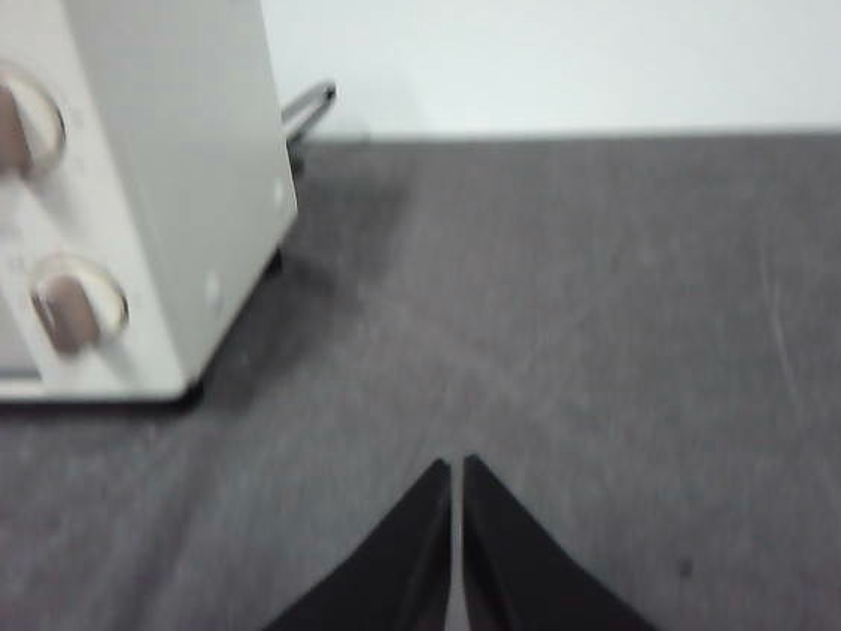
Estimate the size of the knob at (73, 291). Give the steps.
True span: about 3.8 cm
Edge pixels: (56, 257), (100, 344)
Apparent span = sqrt((100 - 56)^2 + (344 - 257)^2) = 97 px
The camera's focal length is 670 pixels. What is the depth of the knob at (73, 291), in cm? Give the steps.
Depth = focal length * true span / apparent span = 670 * 3.8 / 97 = 26.2 cm
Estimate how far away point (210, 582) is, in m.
0.248
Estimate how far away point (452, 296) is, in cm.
41.6
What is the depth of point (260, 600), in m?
0.241
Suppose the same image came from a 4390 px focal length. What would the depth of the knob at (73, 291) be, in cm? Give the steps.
Depth = focal length * true span / apparent span = 4390 * 3.8 / 97 = 172.0 cm
